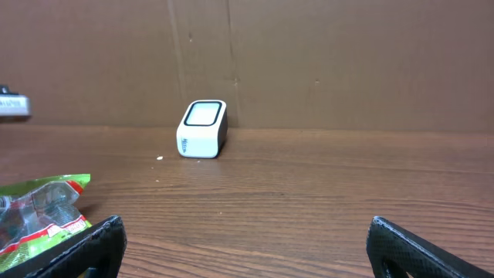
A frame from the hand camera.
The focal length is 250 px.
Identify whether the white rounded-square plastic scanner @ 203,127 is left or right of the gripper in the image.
Left
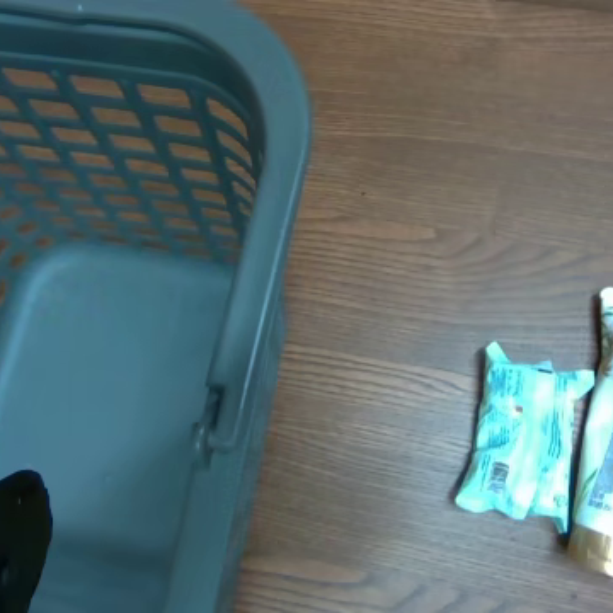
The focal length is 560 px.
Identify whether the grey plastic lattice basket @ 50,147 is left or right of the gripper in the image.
Left
